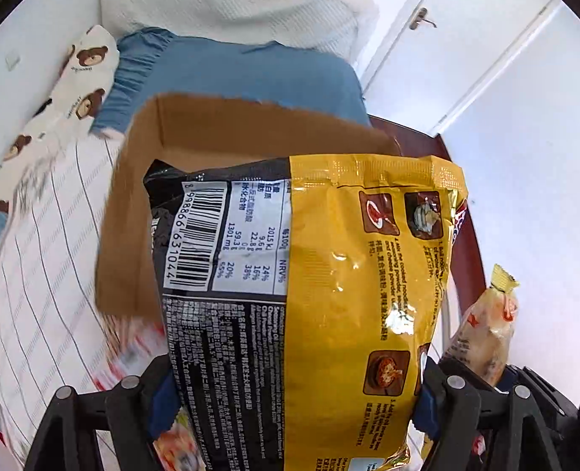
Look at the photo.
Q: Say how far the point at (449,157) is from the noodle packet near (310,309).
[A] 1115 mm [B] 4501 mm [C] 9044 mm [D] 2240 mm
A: [D]
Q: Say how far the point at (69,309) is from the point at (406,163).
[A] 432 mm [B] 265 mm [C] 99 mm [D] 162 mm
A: [A]
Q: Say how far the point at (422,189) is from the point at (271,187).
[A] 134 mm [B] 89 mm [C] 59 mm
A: [C]
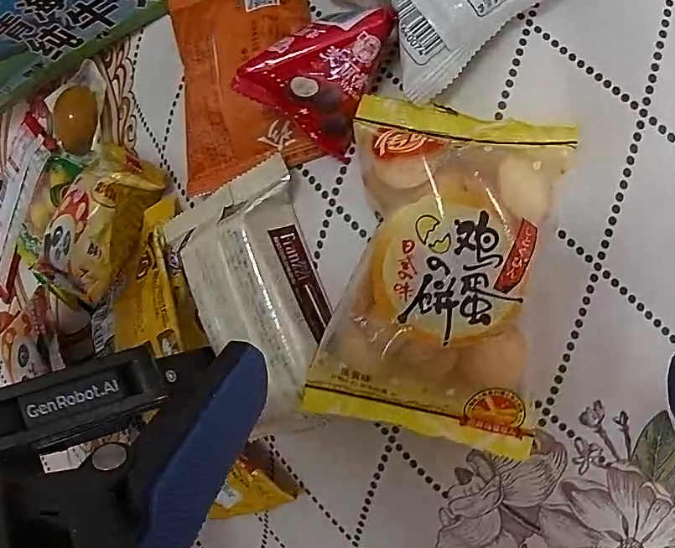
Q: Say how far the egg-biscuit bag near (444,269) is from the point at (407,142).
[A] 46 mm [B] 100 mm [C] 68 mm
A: [A]
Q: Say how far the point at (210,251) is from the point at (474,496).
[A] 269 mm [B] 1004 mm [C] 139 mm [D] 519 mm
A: [C]
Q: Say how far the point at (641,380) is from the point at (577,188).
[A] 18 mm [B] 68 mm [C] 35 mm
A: [B]
